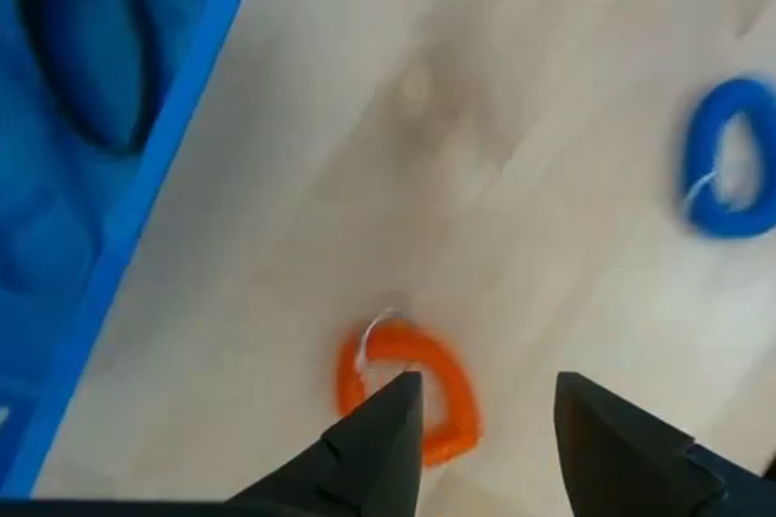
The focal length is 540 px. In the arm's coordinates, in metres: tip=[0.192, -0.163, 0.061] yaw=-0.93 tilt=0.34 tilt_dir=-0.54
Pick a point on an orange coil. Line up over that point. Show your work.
Orange coil: pixel (397, 342)
Spot straight below the gripper: (401, 315)
Error right in the image ≈ -0.002 m
Error up in the image ≈ -0.008 m
Image right, in the arm's axes = (cos(yaw), sin(yaw)) = (cos(-0.93), sin(-0.93)) = (0.598, -0.802)
Image up, in the arm's axes = (-sin(yaw), cos(yaw)) = (0.802, 0.598)
Move = error right * image right + error up * image up = -0.002 * (0.598, -0.802) + (-0.008) * (0.802, 0.598) = (-0.008, -0.003) m
Target = tip + move = (0.192, -0.163) + (-0.008, -0.003) = (0.184, -0.166) m
Length of the move = sqrt((-0.008)^2 + (-0.003)^2) = 0.009 m
Lined up to begin with (within 0.02 m)? 0.009 < 0.02, so yes
